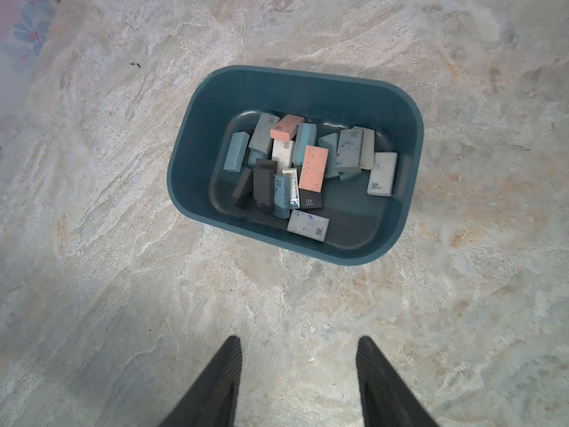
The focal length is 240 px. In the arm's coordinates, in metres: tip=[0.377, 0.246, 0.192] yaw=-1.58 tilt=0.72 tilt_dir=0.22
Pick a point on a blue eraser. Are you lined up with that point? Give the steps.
Blue eraser: at (239, 138)
Spot straight below the gripper: (334, 303)
Error right in the image ~ -0.106 m
Error up in the image ~ 0.174 m
Image right, in the arm's axes = (cos(yaw), sin(yaw)) = (cos(-1.58), sin(-1.58)) = (-0.009, -1.000)
Image up, in the arm's axes = (-sin(yaw), cos(yaw)) = (1.000, -0.009)
Move = error right * image right + error up * image up = -0.106 * (-0.009, -1.000) + 0.174 * (1.000, -0.009) = (0.175, 0.104) m
Goal = tip + move = (0.377, 0.246) + (0.175, 0.104) = (0.552, 0.350) m
Distance to move = sqrt(0.175**2 + 0.104**2) = 0.204 m
Lined up (within 0.02 m)? 0.204 >= 0.02, so no
